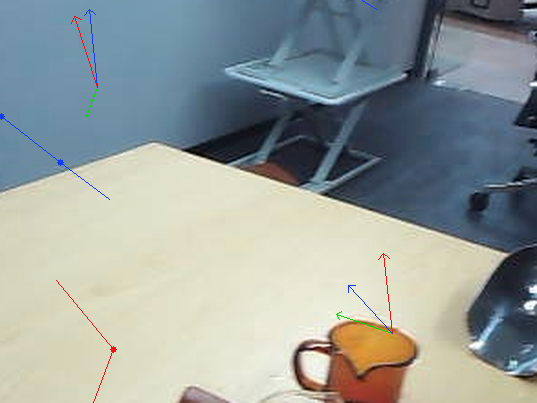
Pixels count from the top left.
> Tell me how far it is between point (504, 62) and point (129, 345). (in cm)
507.4
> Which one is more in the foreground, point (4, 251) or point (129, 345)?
point (129, 345)
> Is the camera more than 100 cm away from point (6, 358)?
nope
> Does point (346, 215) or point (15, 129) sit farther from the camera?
point (15, 129)
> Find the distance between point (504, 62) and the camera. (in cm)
530.9
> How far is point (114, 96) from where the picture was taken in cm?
269.7
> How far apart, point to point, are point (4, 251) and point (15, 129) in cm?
176.7
